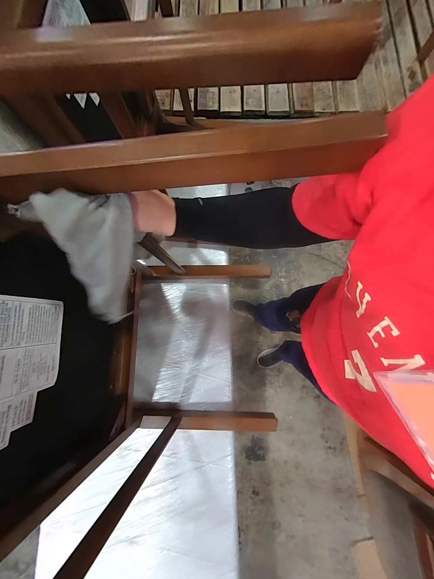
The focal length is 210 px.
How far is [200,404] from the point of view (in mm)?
601

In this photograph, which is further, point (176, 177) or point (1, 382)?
point (1, 382)

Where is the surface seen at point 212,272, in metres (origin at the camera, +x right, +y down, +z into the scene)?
(-0.013, -0.052, 0.629)

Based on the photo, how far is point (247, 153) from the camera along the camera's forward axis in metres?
0.175

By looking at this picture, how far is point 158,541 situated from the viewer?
53.8cm

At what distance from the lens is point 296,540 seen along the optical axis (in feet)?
3.719

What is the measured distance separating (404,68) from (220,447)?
67.78 inches

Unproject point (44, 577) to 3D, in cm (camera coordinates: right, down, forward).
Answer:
(-43.2, 72.3, 52.5)

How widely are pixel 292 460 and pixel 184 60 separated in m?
1.621

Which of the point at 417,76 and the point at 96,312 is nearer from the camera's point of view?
the point at 96,312

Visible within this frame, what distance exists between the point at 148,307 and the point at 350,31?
0.623 meters

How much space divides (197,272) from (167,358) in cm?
26.9

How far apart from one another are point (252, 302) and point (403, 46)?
1.409 m

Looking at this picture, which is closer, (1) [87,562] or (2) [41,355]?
(1) [87,562]

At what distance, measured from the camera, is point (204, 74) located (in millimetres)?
223

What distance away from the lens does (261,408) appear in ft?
4.067

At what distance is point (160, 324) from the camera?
629mm

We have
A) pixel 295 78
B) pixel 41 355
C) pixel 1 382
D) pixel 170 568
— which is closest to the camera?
pixel 295 78

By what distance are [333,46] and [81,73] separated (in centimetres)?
26.4

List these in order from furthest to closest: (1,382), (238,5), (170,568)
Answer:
(238,5) > (170,568) > (1,382)

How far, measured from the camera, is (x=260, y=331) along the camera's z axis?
52.25 inches

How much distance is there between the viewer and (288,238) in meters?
0.352

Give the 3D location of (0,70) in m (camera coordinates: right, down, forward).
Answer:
(-0.237, -0.240, 0.229)
